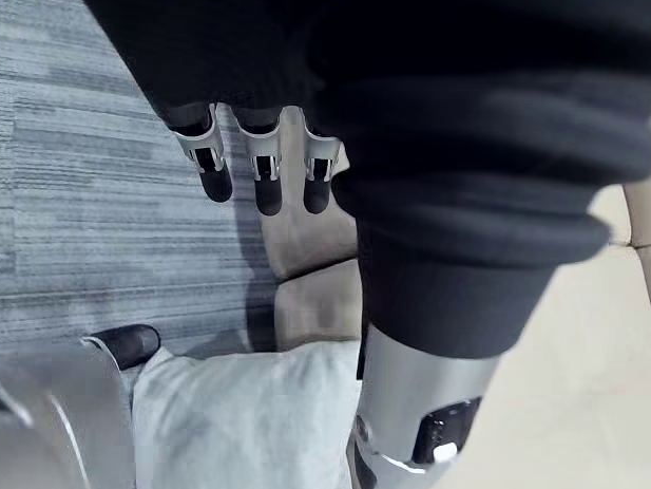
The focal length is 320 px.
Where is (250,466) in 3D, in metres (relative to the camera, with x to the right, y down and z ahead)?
(-0.072, 0.213, 0.305)

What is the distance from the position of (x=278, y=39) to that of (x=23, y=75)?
0.712m

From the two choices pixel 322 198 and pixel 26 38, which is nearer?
pixel 322 198

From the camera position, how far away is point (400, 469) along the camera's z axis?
6.8 cm

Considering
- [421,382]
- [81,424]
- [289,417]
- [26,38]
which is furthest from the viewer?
[26,38]

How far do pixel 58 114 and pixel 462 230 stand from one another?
0.701 m

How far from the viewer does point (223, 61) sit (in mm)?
67

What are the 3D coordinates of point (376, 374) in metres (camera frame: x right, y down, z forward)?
(0.011, 0.027, 0.067)

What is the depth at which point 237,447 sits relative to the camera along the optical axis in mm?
316

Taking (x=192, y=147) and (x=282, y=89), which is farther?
(x=192, y=147)

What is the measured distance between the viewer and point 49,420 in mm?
137

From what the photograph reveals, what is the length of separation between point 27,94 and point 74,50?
4.32 inches

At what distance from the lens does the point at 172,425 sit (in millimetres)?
376

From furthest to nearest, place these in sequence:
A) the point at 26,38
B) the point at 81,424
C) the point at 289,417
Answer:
the point at 26,38 > the point at 289,417 > the point at 81,424

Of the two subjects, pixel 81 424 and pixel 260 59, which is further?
pixel 81 424

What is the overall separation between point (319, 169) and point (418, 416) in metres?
0.125

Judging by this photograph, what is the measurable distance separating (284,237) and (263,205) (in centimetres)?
35.6

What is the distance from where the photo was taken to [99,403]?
172 mm

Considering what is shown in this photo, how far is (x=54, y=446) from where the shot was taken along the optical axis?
0.438ft

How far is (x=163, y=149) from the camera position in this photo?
0.585 metres

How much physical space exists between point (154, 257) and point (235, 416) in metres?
0.338

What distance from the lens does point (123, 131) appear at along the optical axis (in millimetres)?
567

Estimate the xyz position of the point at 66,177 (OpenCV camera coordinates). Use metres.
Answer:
(-0.416, -0.107, 0.526)
